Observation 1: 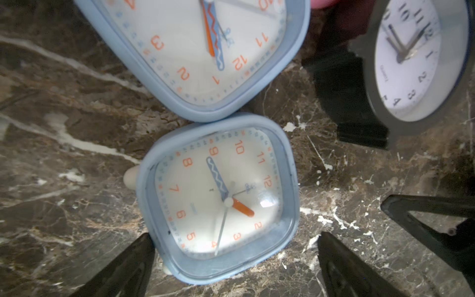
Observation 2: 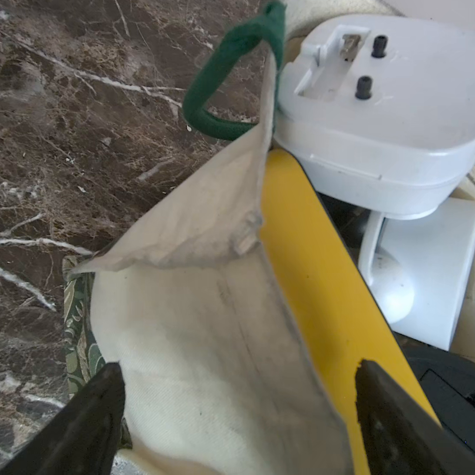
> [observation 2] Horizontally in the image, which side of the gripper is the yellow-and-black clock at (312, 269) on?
Right.
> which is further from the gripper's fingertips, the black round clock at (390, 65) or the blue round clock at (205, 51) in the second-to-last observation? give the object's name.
The black round clock.
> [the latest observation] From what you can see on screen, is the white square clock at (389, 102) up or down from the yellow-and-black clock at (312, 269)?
Up.
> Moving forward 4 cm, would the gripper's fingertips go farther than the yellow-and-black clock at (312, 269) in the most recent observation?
Yes.
